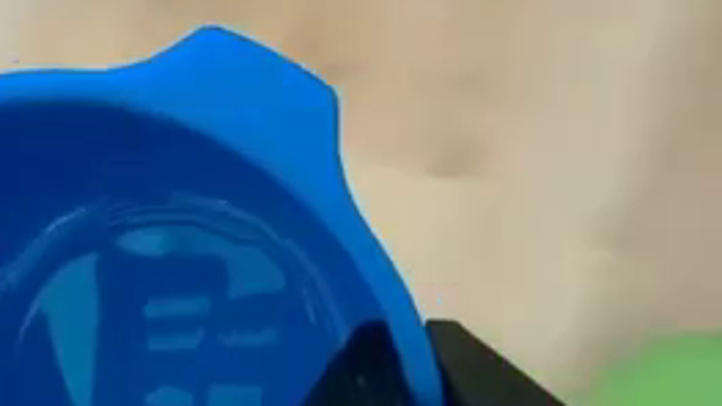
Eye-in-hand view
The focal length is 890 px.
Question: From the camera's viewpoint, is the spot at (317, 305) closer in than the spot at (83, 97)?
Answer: no

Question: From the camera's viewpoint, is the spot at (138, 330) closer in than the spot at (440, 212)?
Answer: yes

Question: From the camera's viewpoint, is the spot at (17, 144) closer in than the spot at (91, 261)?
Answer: yes

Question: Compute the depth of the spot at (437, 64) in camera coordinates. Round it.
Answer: By my estimate, the spot at (437, 64) is 0.29 m from the camera.

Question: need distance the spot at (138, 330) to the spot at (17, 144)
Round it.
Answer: The vector from the spot at (138, 330) to the spot at (17, 144) has a length of 0.04 m.

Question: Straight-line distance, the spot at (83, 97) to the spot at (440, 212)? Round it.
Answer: The segment joining the spot at (83, 97) and the spot at (440, 212) has a length of 0.19 m.

